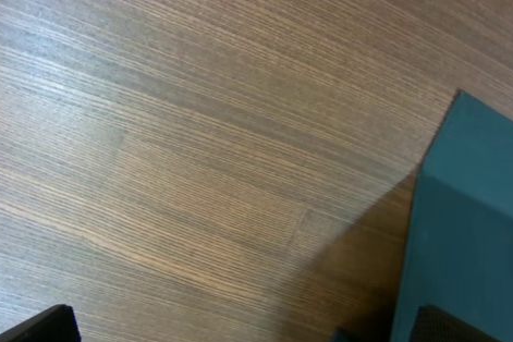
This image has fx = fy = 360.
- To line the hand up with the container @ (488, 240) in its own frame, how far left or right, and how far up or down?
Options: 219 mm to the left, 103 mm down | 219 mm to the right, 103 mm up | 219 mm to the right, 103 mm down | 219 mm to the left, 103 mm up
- 219 mm to the right, 103 mm down
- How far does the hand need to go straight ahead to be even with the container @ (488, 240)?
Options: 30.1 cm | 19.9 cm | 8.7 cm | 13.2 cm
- 19.9 cm
